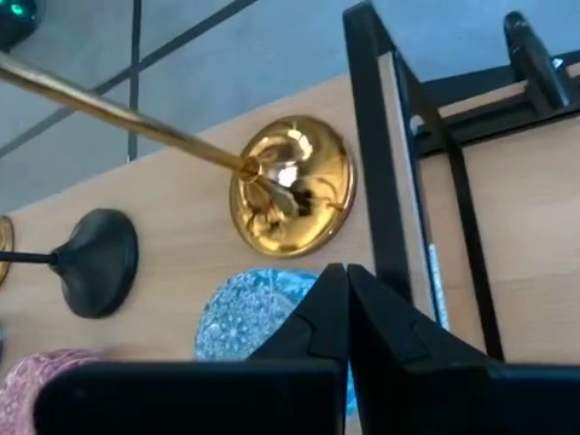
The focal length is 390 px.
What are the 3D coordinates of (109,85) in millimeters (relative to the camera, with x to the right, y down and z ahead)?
(-980, -721, 2180)

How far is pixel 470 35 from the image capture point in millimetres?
1122

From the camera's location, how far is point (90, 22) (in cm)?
243.4

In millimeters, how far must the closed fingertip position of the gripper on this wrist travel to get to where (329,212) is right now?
59

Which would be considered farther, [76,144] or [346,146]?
[76,144]

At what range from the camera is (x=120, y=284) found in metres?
0.234

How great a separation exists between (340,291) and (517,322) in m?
0.220

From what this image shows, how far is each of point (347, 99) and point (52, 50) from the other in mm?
3124

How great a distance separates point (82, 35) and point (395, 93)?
286.5 cm

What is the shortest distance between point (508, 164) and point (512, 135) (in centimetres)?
2.1

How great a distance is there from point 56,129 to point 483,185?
106.60 inches

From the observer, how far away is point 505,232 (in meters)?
0.261

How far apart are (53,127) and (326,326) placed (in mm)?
2852

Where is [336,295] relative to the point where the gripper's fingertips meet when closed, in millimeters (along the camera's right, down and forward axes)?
(-6, -1, -24)

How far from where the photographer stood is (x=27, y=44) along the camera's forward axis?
2.889 metres

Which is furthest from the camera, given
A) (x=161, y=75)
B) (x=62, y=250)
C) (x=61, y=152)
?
(x=61, y=152)

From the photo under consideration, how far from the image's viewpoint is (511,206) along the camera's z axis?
0.261 meters

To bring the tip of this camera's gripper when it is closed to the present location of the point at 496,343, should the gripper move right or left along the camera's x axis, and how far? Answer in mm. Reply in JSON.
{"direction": "right", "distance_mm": 120}

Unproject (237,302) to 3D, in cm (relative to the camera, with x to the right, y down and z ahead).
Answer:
(-1.9, 3.2, 14.9)

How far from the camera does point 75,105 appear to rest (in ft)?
0.343

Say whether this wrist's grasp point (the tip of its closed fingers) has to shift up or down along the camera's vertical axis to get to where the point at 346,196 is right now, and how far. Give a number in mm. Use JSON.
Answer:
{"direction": "up", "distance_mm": 26}

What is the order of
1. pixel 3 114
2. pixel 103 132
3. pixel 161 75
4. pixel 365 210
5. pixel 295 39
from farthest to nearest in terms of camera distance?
pixel 3 114
pixel 103 132
pixel 161 75
pixel 295 39
pixel 365 210

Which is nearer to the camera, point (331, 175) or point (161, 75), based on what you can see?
point (331, 175)

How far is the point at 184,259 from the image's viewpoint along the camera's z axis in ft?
0.714

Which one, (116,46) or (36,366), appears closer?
(36,366)

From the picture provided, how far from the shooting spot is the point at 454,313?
27.1cm

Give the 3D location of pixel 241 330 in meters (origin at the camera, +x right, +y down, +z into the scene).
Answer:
(-0.017, 0.041, 0.142)
